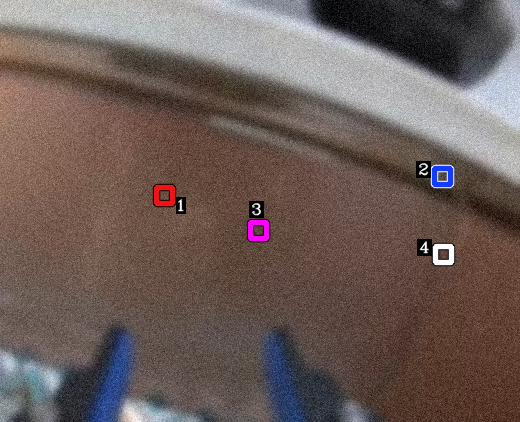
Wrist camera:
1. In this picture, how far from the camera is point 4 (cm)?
Roughly 30.3 centimetres.
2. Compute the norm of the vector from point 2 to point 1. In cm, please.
Looks like 21.1 centimetres.
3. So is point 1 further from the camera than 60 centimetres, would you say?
No
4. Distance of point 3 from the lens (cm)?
The camera is 29.3 centimetres from point 3.
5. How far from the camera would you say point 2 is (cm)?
Looks like 28.6 centimetres.
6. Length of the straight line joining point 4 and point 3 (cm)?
Approximately 15.3 centimetres.
